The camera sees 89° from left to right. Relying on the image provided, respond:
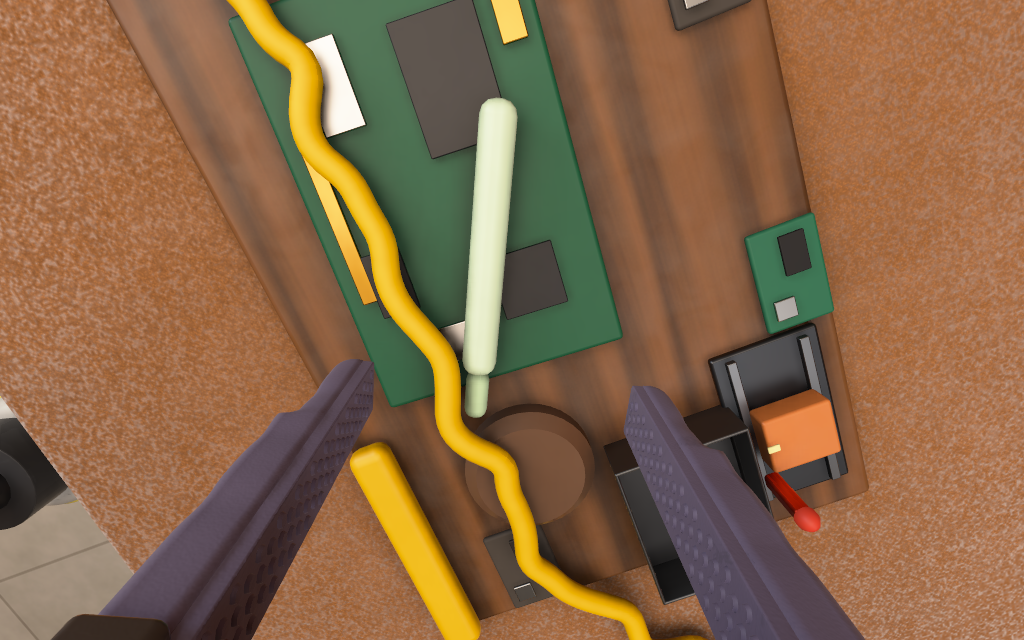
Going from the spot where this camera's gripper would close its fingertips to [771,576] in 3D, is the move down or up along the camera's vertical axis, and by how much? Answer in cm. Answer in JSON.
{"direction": "down", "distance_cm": 1.9}

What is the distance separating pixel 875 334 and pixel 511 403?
31.6cm

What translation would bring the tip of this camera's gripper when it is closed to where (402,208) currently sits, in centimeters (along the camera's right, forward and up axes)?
(-7.7, 21.5, 10.6)

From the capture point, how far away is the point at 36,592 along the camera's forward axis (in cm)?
139.1

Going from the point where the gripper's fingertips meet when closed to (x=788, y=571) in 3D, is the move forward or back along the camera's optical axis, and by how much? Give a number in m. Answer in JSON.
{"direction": "back", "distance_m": 0.076}

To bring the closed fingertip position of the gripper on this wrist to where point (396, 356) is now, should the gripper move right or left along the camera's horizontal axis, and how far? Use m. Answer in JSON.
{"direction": "left", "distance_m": 0.089}

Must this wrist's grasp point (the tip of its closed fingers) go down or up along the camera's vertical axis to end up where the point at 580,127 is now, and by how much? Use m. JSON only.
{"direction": "up", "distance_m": 0.164}

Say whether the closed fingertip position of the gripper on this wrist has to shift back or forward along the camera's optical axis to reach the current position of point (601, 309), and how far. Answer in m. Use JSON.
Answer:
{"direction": "forward", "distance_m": 0.242}

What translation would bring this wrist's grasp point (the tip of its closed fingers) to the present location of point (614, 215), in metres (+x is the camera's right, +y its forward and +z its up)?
(0.081, 0.229, 0.104)

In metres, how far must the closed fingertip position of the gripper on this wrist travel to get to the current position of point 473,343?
0.222

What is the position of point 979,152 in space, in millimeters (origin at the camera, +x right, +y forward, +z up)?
(361, 402, 130)

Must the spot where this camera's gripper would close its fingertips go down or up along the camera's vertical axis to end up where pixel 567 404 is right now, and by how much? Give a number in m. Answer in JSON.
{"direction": "down", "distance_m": 0.047}

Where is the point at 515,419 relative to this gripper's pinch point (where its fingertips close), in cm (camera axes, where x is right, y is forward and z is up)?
(0.6, 25.5, -5.6)

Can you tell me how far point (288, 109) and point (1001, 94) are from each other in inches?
20.61

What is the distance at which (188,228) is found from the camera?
400 millimetres

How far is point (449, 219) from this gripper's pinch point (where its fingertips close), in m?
0.243

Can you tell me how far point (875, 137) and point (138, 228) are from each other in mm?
568

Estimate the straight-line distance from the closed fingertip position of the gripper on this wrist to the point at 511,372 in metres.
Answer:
0.264

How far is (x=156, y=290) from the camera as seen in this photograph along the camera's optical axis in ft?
1.356

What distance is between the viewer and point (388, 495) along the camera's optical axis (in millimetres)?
432
